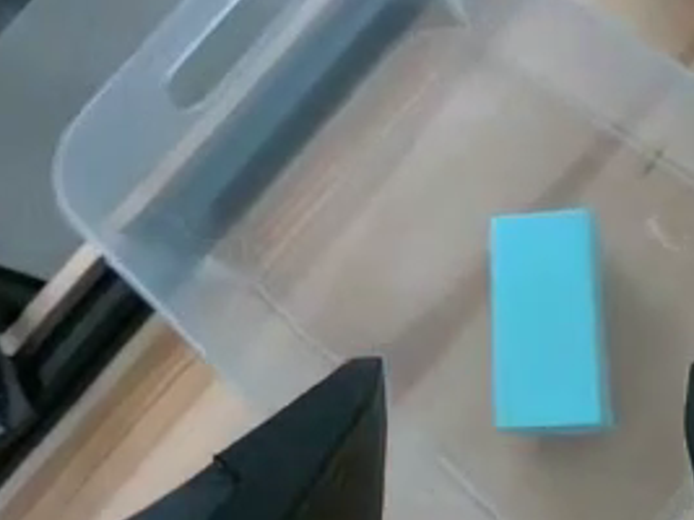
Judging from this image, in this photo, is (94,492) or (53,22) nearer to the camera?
(94,492)

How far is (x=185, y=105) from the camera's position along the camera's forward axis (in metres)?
0.26

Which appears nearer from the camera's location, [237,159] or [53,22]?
[237,159]

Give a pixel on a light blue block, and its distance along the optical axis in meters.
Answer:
[549,323], 0.222 meters

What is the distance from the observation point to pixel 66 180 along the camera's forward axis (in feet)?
0.82

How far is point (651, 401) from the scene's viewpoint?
237 mm

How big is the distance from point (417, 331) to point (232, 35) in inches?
4.25

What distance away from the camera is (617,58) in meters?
0.26

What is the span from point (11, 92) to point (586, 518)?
4.705 feet

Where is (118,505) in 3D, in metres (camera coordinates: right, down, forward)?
(-0.074, 0.082, 0.295)

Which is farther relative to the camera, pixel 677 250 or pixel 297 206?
pixel 297 206

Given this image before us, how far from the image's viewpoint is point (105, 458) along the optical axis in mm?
304

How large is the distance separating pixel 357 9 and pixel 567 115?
78mm

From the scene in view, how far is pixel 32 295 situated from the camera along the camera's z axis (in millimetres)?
335

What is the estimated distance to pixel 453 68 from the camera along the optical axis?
0.29 meters

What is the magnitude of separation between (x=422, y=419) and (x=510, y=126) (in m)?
0.10

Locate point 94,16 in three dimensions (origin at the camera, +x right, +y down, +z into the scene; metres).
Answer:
(-0.406, -0.400, 1.461)

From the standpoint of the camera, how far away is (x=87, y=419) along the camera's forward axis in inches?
12.28
